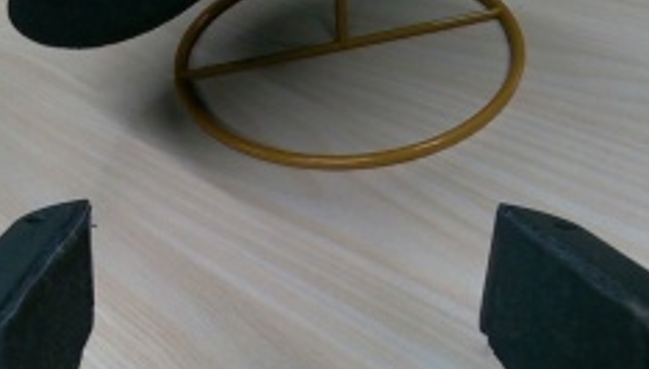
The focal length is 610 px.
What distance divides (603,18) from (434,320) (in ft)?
0.599

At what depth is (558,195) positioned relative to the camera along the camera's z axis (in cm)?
22.7

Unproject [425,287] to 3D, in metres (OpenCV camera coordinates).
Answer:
(0.032, 0.033, 0.202)

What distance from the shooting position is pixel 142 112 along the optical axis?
0.268m

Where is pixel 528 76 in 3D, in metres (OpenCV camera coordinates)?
(0.085, -0.046, 0.272)

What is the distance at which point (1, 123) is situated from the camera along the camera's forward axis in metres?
0.267

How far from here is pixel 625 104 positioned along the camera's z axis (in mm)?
258

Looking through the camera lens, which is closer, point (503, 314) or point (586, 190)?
point (503, 314)

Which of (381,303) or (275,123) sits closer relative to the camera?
(381,303)

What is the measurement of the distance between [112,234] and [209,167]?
0.048 m

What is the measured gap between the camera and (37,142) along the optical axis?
0.843 ft

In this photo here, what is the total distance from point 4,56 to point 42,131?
7.6 centimetres

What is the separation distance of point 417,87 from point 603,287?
7.78 inches

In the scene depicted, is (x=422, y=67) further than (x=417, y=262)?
Yes

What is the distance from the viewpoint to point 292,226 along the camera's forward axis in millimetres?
220

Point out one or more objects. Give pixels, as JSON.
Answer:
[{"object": "gold wire stand", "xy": [350, 56]}]

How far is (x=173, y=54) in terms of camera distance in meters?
0.298

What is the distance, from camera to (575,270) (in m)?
0.084
